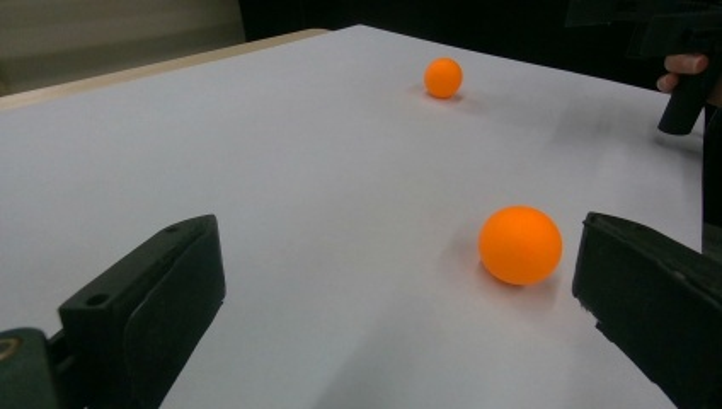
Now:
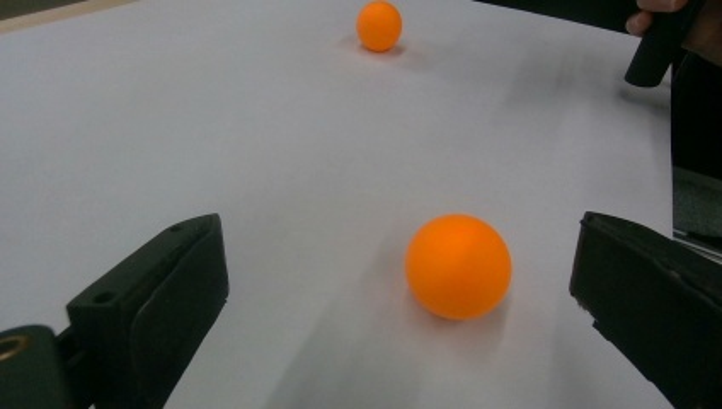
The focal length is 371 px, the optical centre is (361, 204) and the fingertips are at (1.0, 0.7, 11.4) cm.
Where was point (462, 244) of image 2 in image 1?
[525, 226]
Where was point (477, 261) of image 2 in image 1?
[537, 239]
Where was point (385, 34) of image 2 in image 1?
[448, 84]
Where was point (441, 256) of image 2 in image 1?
[508, 235]
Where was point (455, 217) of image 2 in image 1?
[519, 207]
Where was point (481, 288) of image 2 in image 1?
[539, 259]
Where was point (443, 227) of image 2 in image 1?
[509, 214]
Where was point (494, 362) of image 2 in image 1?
[548, 320]
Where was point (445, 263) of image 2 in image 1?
[512, 237]
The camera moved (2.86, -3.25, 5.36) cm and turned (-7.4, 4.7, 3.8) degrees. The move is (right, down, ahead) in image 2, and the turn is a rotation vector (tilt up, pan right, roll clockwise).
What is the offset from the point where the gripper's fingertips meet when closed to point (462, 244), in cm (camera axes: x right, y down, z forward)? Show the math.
Match in image 1: (525, 226)
Lens distortion: small
With the camera's turn undone = (525, 226) rotated by (7.4, -4.7, -3.8) degrees = (490, 168)
Disparity in y = 168 - 244 = -76 px
Pixels from centre = 168 - 204 = -36 px
Depth = (focal length * move down - pixels from centre * move ahead) / disparity = (371 * (-3.25) - (-36) * 5.36) / (-76) = (-1205.75 - (-192.96)) / (-76) = -1012.79 / (-76) = 13.3 cm
Right of the camera = (x - centre x) * depth / focal length = (462 - 361) * 13.3 / 371 = 3.6 cm
Down from the camera = (y - centre y) * depth / focal length = (244 - 204) * 13.3 / 371 = 1.4 cm
Offset = (right, down, depth) - fingertips = (3.6, 1.4, 13.3) - (1.0, 0.7, 11.4) = (2.6, 0.7, 1.9) cm
Between the fingers? no
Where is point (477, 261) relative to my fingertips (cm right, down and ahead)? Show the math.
Match in image 1: (537, 239)
Lens distortion: small
With the camera's turn undone = (537, 239) rotated by (7.4, -4.7, -3.8) degrees = (501, 180)
Disparity in y = 180 - 261 = -81 px
Pixels from centre = 180 - 204 = -24 px
Depth = (focal length * move down - pixels from centre * move ahead) / disparity = (371 * (-3.25) - (-24) * 5.36) / (-81) = (-1205.75 - (-128.64)) / (-81) = -1077.11 / (-81) = 13.3 cm
Right of the camera = (x - centre x) * depth / focal length = (477 - 361) * 13.3 / 371 = 4.2 cm
Down from the camera = (y - centre y) * depth / focal length = (261 - 204) * 13.3 / 371 = 2.0 cm
Offset = (right, down, depth) - fingertips = (4.2, 2.0, 13.3) - (1.0, 0.7, 11.4) = (3.2, 1.3, 1.9) cm
Between the fingers? no
